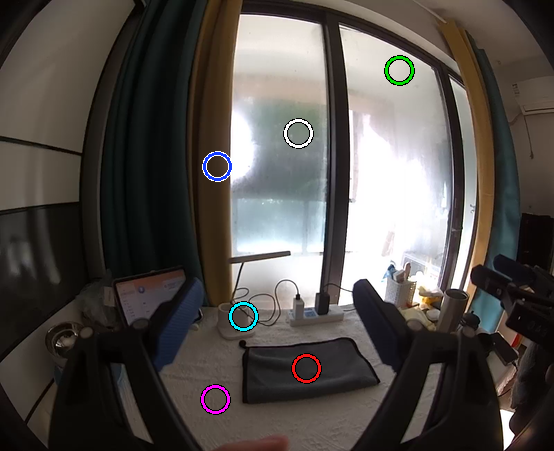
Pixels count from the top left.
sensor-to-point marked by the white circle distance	77.4 cm
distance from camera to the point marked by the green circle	76.9 cm
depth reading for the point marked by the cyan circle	58.5 cm
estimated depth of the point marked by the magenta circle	30.9 cm
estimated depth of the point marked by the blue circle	57.0 cm
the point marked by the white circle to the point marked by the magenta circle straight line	87.4 cm
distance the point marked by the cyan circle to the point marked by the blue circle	44.0 cm
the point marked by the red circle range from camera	41.8 cm
